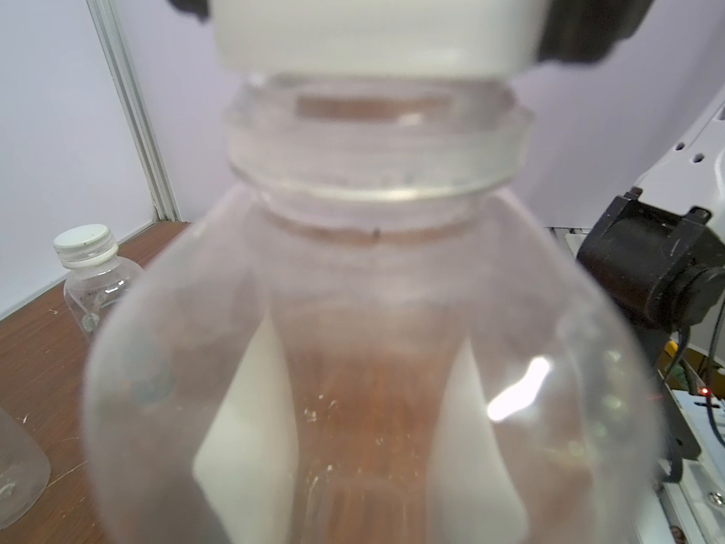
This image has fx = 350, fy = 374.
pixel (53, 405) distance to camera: 32.7 cm
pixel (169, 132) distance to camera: 62.2 cm
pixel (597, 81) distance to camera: 49.0 cm
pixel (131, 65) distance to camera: 57.6 cm
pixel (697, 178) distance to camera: 26.6 cm
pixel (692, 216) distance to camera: 25.9 cm
